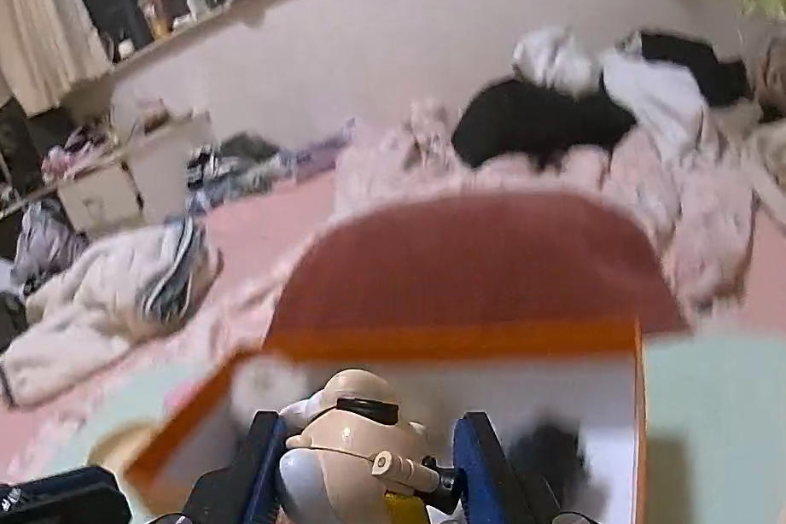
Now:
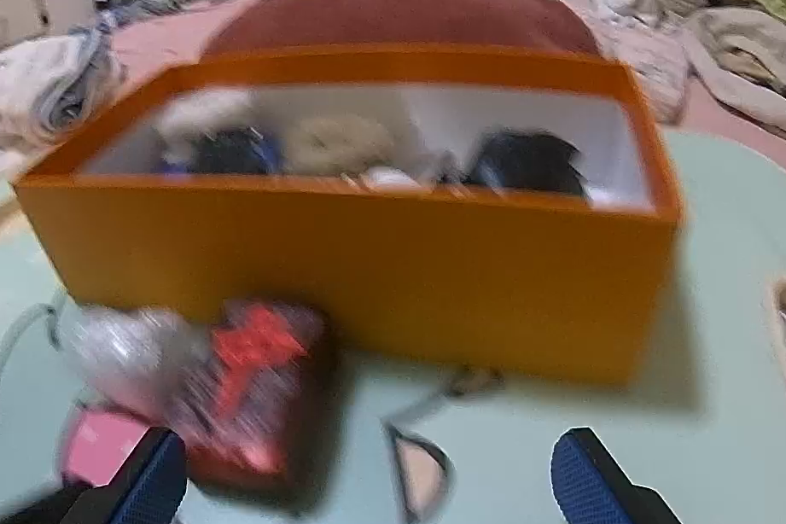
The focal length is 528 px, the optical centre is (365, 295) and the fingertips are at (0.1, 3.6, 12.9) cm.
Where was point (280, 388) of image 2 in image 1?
out of view
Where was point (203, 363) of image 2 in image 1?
out of view
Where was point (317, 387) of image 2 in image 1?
out of view
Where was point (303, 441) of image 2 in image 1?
out of view
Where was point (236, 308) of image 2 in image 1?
out of view
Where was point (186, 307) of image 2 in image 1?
out of view
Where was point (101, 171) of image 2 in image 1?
[184, 469]
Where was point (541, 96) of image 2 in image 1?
[570, 367]
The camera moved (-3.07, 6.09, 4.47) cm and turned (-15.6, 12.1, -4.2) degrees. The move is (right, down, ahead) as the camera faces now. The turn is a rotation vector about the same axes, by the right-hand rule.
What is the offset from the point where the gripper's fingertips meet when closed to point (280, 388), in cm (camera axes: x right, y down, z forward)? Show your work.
In image 1: out of view, so can't triangulate
Estimated depth: about 14.1 cm
Right of the camera = (x - centre x) * depth / focal length = (280 - 365) * 14.1 / 528 = -2.3 cm
Down from the camera = (y - centre y) * depth / focal length = (388 - 295) * 14.1 / 528 = 2.5 cm
From the fingertips = (right, down, depth) - fingertips = (-2.3, 2.5, 14.1) - (0.1, 3.6, 12.9) = (-2.4, -1.1, 1.2) cm
Would closing now pinch that exact spot? maybe
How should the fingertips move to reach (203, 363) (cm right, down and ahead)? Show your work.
In image 1: out of view, so can't triangulate
Estimated depth: about 15.2 cm
Right of the camera: about -4.9 cm
Down from the camera: about 2.0 cm
From the fingertips = (right, down, depth) - fingertips = (-4.9, 2.0, 15.2) - (0.1, 3.6, 12.9) = (-5.0, -1.6, 2.3) cm
Would closing now pinch that exact spot? no
